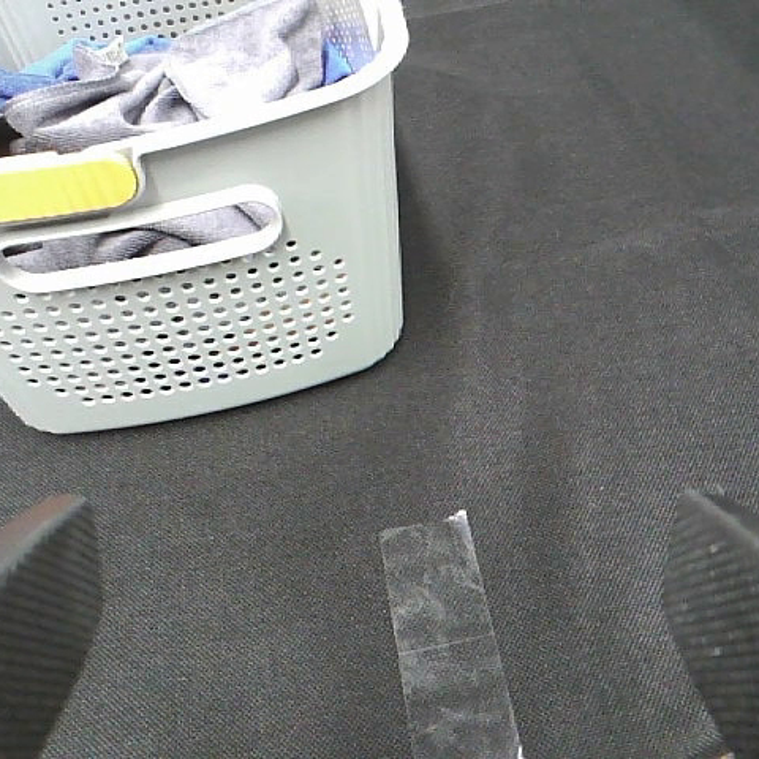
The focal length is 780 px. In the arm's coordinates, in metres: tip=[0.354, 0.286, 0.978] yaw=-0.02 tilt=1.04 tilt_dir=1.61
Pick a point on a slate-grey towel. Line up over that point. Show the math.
Slate-grey towel: at (182, 81)
Where the gripper would land: below the image
Gap right in the image ~ -0.136 m
Gap up in the image ~ 0.375 m
Image right, in the arm's axes = (cos(yaw), sin(yaw)) = (cos(-0.02), sin(-0.02)) = (1.000, -0.020)
Image up, in the arm's axes = (-sin(yaw), cos(yaw)) = (0.020, 1.000)
Move = gap right * image right + gap up * image up = -0.136 * (1.000, -0.020) + 0.375 * (0.020, 1.000) = (-0.129, 0.378) m
Target = tip + move = (0.354, 0.286) + (-0.129, 0.378) = (0.225, 0.664) m
Length of the move = sqrt((-0.129)**2 + 0.378**2) = 0.399 m
Lined up before moving (within 0.02 m)? 0.399 >= 0.02, so no
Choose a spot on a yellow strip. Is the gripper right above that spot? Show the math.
Yellow strip: at (15, 193)
Where the gripper would land: below the image
Gap right in the image ~ -0.145 m
Gap up in the image ~ 0.179 m
Image right, in the arm's axes = (cos(yaw), sin(yaw)) = (cos(-0.02), sin(-0.02)) = (1.000, -0.020)
Image up, in the arm's axes = (-sin(yaw), cos(yaw)) = (0.020, 1.000)
Move = gap right * image right + gap up * image up = -0.145 * (1.000, -0.020) + 0.179 * (0.020, 1.000) = (-0.141, 0.182) m
Target = tip + move = (0.354, 0.286) + (-0.141, 0.182) = (0.213, 0.468) m
Length of the move = sqrt((-0.141)**2 + 0.182**2) = 0.230 m
Lined up (within 0.02 m)? 0.230 >= 0.02, so no
